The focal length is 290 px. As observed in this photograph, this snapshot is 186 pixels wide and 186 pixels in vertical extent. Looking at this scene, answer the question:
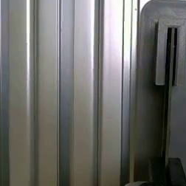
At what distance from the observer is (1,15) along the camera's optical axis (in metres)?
0.19

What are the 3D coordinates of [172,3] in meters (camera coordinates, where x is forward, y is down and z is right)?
(0.165, -0.052, 0.047)

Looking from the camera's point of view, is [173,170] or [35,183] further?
[35,183]

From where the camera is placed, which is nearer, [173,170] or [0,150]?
[173,170]

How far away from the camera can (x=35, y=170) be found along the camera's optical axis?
0.19 metres

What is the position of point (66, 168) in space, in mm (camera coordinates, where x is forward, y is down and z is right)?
(192, 48, -16)

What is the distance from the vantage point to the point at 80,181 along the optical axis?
189 mm

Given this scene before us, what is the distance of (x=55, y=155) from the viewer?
0.19 m

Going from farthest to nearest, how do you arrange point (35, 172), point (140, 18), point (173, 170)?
point (35, 172) → point (140, 18) → point (173, 170)

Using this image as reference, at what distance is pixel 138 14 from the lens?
176mm

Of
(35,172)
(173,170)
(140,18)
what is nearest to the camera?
(173,170)

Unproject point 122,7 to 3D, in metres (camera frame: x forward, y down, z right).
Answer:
(0.177, -0.053, 0.018)

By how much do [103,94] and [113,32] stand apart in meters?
0.04

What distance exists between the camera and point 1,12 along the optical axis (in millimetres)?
191

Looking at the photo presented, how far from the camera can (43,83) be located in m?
0.19

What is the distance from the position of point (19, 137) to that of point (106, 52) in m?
0.08

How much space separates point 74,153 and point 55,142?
1.4 cm

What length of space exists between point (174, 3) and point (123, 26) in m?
0.03

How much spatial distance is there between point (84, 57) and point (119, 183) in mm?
83

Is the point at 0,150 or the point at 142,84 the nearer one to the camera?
the point at 142,84

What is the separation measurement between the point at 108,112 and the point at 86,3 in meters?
0.07

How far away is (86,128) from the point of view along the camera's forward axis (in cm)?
18.7

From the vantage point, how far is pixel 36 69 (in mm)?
189
